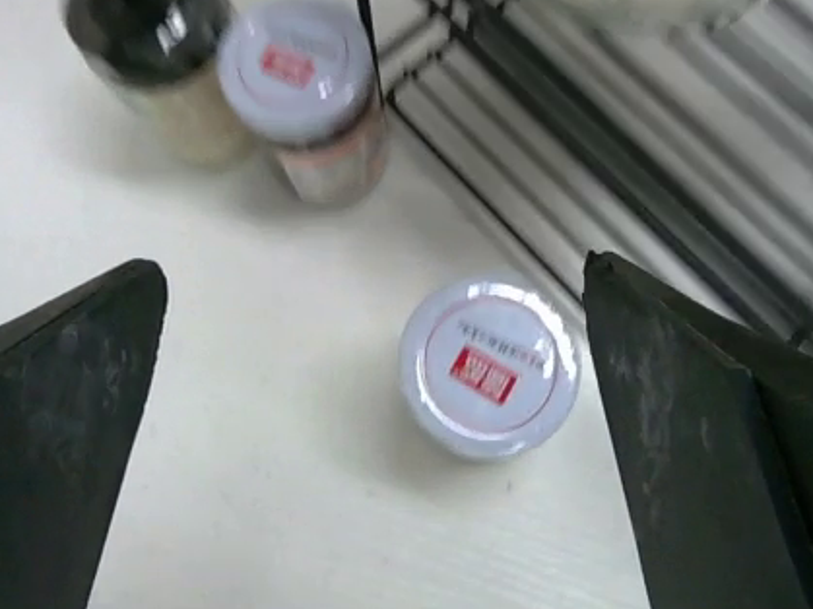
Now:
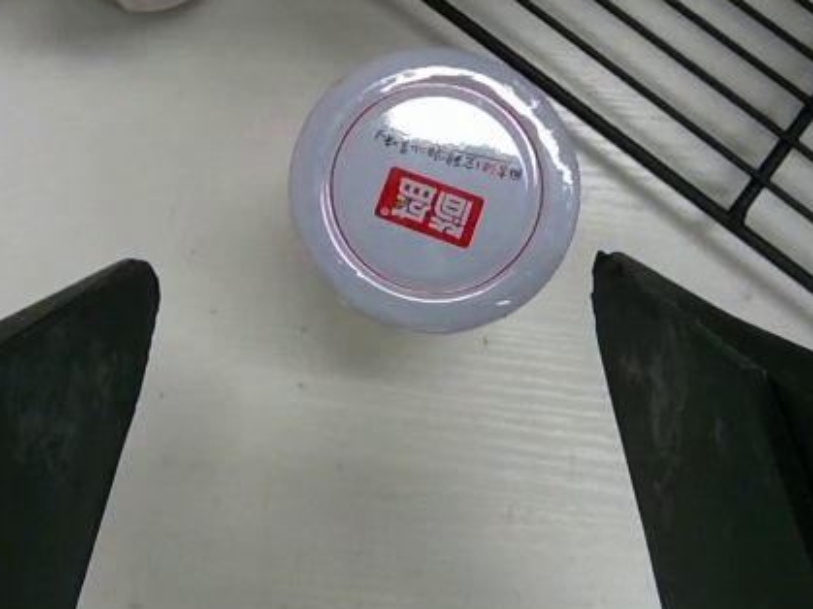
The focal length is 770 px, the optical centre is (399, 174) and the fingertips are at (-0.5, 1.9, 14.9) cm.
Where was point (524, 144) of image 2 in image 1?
[548, 346]
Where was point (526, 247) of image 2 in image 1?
[540, 411]
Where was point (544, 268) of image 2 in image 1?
[549, 426]
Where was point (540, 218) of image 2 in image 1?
[551, 393]
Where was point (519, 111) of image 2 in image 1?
[548, 326]
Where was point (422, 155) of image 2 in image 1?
[484, 342]
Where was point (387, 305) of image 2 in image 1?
[445, 433]
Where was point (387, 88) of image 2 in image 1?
[470, 295]
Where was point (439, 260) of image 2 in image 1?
[483, 410]
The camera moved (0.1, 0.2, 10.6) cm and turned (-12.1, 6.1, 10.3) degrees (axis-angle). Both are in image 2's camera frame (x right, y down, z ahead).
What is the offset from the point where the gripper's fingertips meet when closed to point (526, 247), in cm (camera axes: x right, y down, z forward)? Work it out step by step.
In image 1: (540, 411)
Lens distortion: small
Without the rotation = (540, 411) rotated by (12.1, -6.1, -10.3) degrees = (477, 220)
Shift in x = 477 - 526 = -49 px
Pixels from centre = 477 - 399 = 78 px
Depth = (focal length * move right - pixels from centre * move ahead) / shift = (770 * 0.1 - 78 * 10.6) / (-49) = (77 - 826.8) / (-49) = -749.8 / (-49) = 15.3 cm
Right of the camera = (x - centre x) * depth / focal length = (526 - 399) * 15.3 / 770 = 2.5 cm
Down from the camera = (y - centre y) * depth / focal length = (247 - 174) * 15.3 / 770 = 1.5 cm
From the fingertips = (right, down, depth) - fingertips = (2.5, 1.5, 15.3) - (-0.5, 1.9, 14.9) = (3.0, -0.4, 0.4) cm
Between the fingers? maybe
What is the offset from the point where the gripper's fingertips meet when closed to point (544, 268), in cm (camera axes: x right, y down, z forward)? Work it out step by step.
In image 1: (549, 426)
Lens distortion: small
Without the rotation = (549, 426) rotated by (12.1, -6.1, -10.3) degrees = (487, 232)
Shift in x = 487 - 544 = -57 px
Pixels from centre = 487 - 399 = 88 px
Depth = (focal length * move right - pixels from centre * move ahead) / shift = (770 * 0.1 - 88 * 10.6) / (-57) = (77 - 932.8) / (-57) = -855.8 / (-57) = 15.0 cm
Right of the camera = (x - centre x) * depth / focal length = (544 - 399) * 15.0 / 770 = 2.8 cm
Down from the camera = (y - centre y) * depth / focal length = (268 - 174) * 15.0 / 770 = 1.8 cm
From the fingertips = (right, down, depth) - fingertips = (2.8, 1.8, 15.0) - (-0.5, 1.9, 14.9) = (3.3, -0.1, 0.1) cm
Between the fingers? maybe
